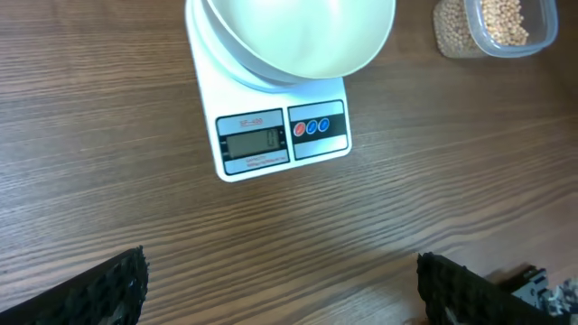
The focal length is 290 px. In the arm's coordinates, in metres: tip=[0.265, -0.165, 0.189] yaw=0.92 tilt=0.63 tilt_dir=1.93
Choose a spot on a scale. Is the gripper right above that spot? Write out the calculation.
Scale: pixel (277, 125)
Spot straight below the gripper: (211, 210)
Offset right in the image ≈ 0.059 m
Offset up in the image ≈ 0.085 m
Image right, in the arm's axes = (cos(yaw), sin(yaw)) = (cos(0.92), sin(0.92)) = (0.606, 0.796)
Image up, in the arm's axes = (-sin(yaw), cos(yaw)) = (-0.796, 0.606)
Move = offset right × image right + offset up × image up = 0.059 × (0.606, 0.796) + 0.085 × (-0.796, 0.606) = (-0.032, 0.098) m
Goal = tip + move = (0.265, -0.165) + (-0.032, 0.098) = (0.233, -0.067) m
Length of the move = √((-0.032)² + 0.098²) = 0.103 m
Lined up (within 0.02 m)? 0.103 ≥ 0.02, so no
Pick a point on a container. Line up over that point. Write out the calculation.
Container: pixel (466, 18)
Spot straight below the gripper: (211, 210)
Offset right in the image ≈ 0.288 m
Offset up in the image ≈ 0.229 m
Image right, in the arm's axes = (cos(yaw), sin(yaw)) = (cos(0.92), sin(0.92)) = (0.606, 0.796)
Image up, in the arm's axes = (-sin(yaw), cos(yaw)) = (-0.796, 0.606)
Move = offset right × image right + offset up × image up = 0.288 × (0.606, 0.796) + 0.229 × (-0.796, 0.606) = (-0.008, 0.368) m
Goal = tip + move = (0.265, -0.165) + (-0.008, 0.368) = (0.257, 0.203) m
Length of the move = √((-0.008)² + 0.368²) = 0.368 m
Lined up before the move (within 0.02 m)? 0.368 ≥ 0.02, so no
